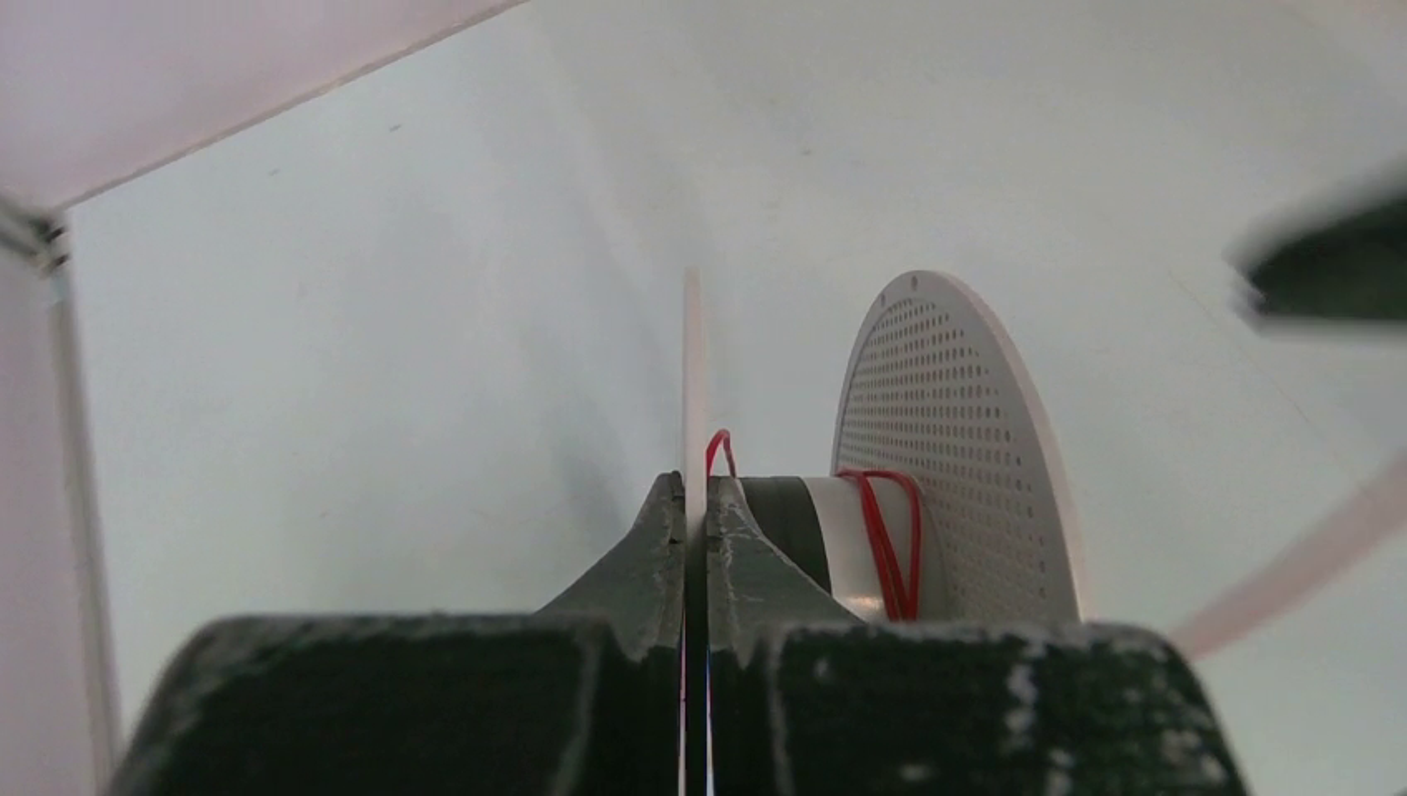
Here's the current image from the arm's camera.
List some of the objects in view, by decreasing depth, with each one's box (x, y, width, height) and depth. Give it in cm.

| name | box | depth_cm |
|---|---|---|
| perforated beige disc | [833, 272, 247, 348] | 17.4 |
| red wire | [838, 469, 85, 151] | 16.5 |

